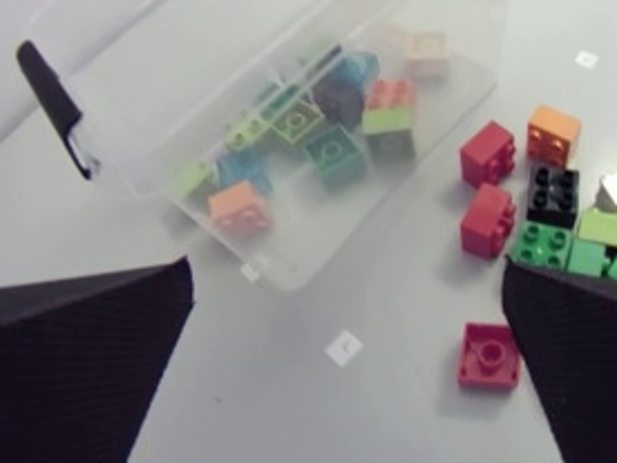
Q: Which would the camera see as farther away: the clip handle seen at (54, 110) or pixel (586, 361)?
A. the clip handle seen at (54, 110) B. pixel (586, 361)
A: A.
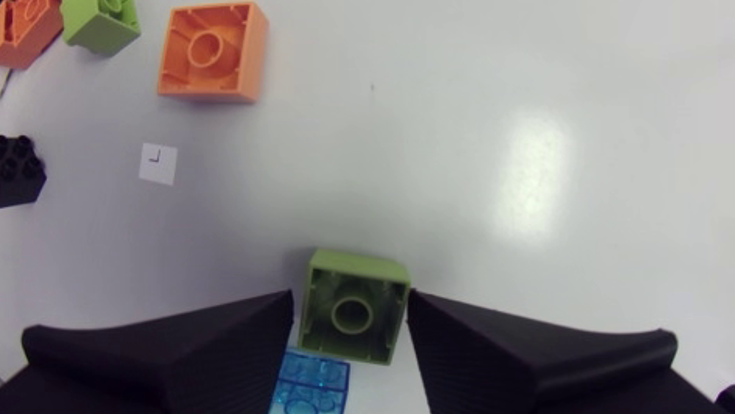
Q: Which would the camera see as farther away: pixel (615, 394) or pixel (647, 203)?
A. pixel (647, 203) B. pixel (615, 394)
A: A.
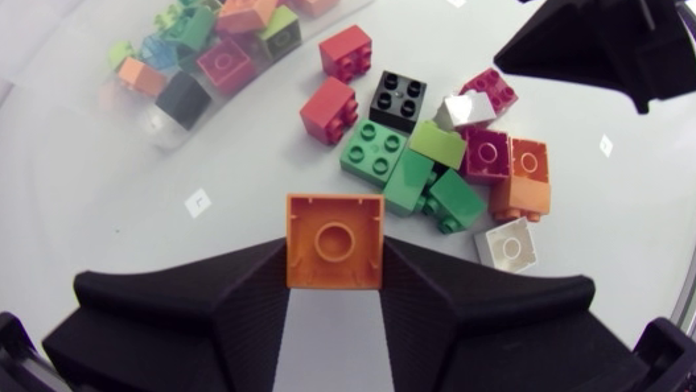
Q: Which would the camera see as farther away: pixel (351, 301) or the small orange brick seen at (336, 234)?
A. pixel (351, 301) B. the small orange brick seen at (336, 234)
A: A.
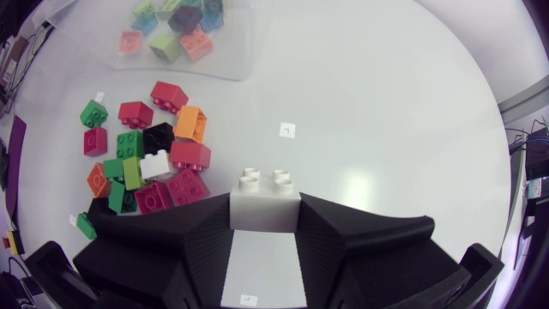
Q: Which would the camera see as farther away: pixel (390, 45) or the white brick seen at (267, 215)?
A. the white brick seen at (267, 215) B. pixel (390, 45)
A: B.
